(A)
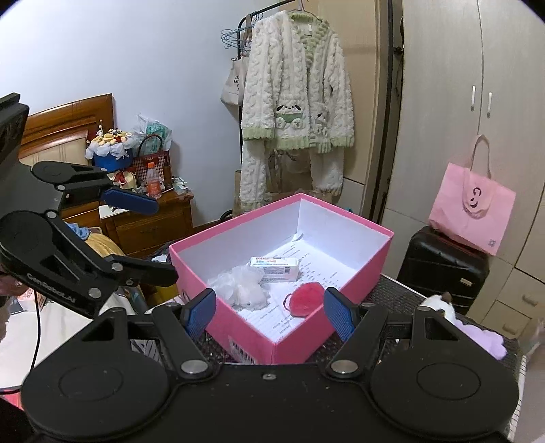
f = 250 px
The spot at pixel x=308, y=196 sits 490 millimetres from the camera.
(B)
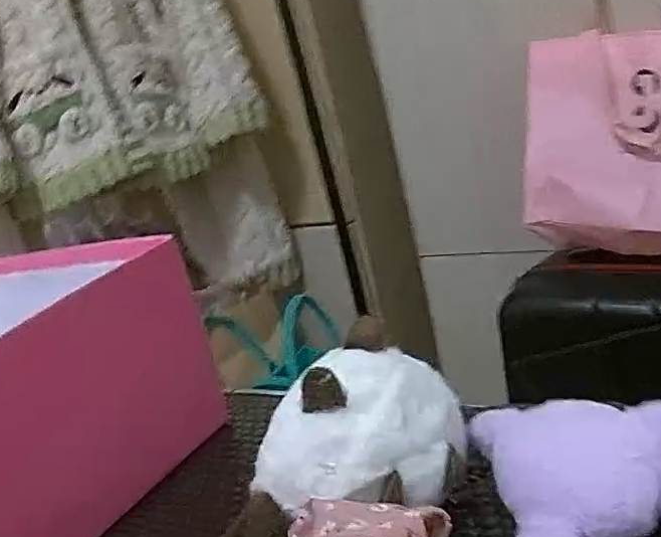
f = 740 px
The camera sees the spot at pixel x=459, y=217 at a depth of 1112 millimetres.
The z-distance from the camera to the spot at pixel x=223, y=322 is 1265 millimetres.
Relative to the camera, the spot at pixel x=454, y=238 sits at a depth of 1127 millimetres.
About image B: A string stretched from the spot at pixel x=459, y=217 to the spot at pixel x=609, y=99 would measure 326 millimetres.
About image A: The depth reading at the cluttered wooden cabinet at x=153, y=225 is 1117 millimetres.
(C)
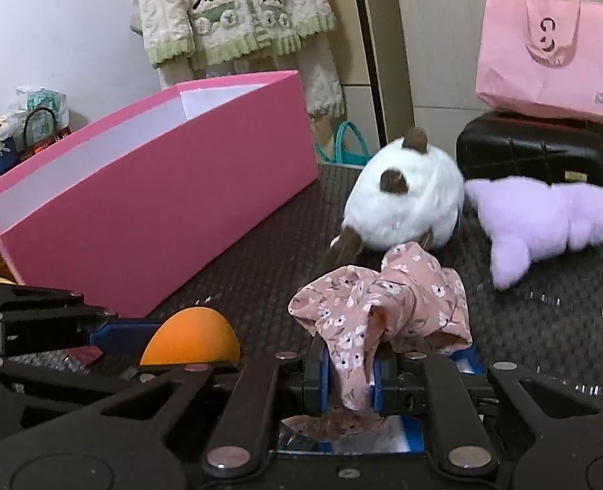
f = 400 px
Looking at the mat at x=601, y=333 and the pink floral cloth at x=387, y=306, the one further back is the mat.
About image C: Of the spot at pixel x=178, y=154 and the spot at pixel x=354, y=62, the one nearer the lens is the spot at pixel x=178, y=154.
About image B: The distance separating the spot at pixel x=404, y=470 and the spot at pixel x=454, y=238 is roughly 893 millimetres.
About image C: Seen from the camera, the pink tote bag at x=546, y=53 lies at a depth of 665 millimetres.
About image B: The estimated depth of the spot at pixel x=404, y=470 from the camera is 257 millimetres.
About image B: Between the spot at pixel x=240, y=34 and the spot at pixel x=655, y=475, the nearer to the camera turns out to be the spot at pixel x=655, y=475.
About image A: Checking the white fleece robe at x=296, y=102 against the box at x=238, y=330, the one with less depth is the box.
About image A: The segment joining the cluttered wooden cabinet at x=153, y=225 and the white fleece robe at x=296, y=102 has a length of 845 millimetres.
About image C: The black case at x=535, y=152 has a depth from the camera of 707 millimetres.
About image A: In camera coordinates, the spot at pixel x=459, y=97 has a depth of 663 millimetres.
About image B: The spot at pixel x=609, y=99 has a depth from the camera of 851 millimetres.
